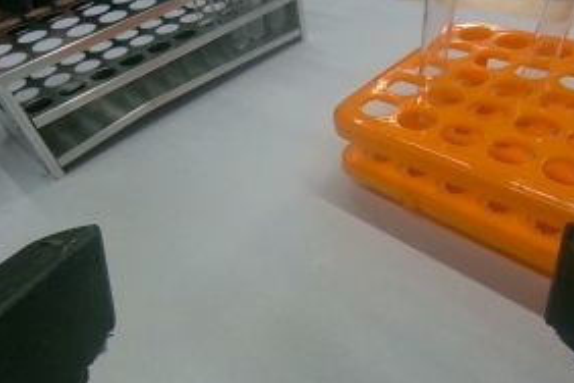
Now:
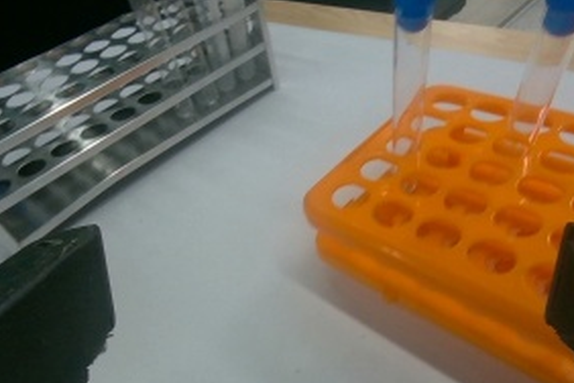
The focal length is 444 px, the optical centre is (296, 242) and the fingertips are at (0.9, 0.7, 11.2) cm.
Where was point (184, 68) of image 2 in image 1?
[218, 12]
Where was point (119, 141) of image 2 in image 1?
[157, 69]
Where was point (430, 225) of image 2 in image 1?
[454, 128]
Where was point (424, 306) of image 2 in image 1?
[444, 208]
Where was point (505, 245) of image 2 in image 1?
[525, 143]
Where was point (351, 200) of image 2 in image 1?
[379, 111]
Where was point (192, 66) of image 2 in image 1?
[226, 10]
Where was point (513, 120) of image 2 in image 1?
[534, 49]
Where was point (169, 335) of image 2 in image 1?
[199, 240]
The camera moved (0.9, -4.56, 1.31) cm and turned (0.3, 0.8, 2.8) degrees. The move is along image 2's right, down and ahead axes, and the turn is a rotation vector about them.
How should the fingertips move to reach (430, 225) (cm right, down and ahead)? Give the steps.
In image 1: (454, 128)
Lens distortion: small
Corrected for the turn = (454, 128) rotated by (-0.3, -0.8, -2.8) degrees = (441, 124)
Parallax in y = 124 - 225 = -101 px
Pixels from centre = 124 - 242 = -118 px
Depth = (focal length × move down - pixels from centre × move ahead) / parallax = (444 × (-4.56) - (-118) × 1.31) / (-101) = (-2024.64 - (-154.58)) / (-101) = -1870.06 / (-101) = 18.5 cm
Right of the camera = (x - centre x) × depth / focal length = (430 - 296) × 18.5 / 444 = 5.6 cm
Down from the camera = (y - centre y) × depth / focal length = (225 - 242) × 18.5 / 444 = -0.7 cm
Offset = (right, down, depth) - fingertips = (5.6, -0.7, 18.5) - (0.9, 0.7, 11.2) = (4.7, -1.4, 7.3) cm
Would the fingertips close on that exact spot? no
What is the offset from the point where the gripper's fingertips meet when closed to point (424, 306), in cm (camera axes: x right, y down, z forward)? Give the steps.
In image 1: (444, 208)
Lens distortion: small
Corrected for the turn = (444, 208) rotated by (-0.3, -0.8, -2.8) degrees = (435, 203)
Parallax in y = 203 - 306 = -103 px
Pixels from centre = 203 - 242 = -39 px
Depth = (focal length × move down - pixels from centre × move ahead) / parallax = (444 × (-4.56) - (-39) × 1.31) / (-103) = (-2024.64 - (-51.09)) / (-103) = -1973.55 / (-103) = 19.2 cm
Right of the camera = (x - centre x) × depth / focal length = (424 - 296) × 19.2 / 444 = 5.5 cm
Down from the camera = (y - centre y) × depth / focal length = (306 - 242) × 19.2 / 444 = 2.8 cm
Offset = (right, down, depth) - fingertips = (5.5, 2.8, 19.2) - (0.9, 0.7, 11.2) = (4.6, 2.1, 8.0) cm
Would the fingertips close on that exact spot? no
